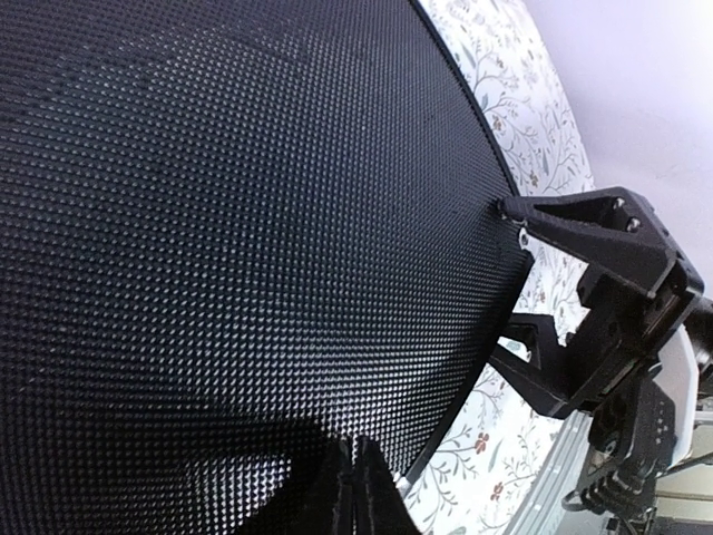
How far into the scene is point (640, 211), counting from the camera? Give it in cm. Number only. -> 13.9
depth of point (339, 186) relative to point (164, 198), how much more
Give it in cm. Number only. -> 3.1
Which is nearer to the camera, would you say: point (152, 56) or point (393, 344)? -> point (152, 56)
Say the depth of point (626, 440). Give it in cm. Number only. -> 10.3
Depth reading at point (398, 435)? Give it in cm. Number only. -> 11.0
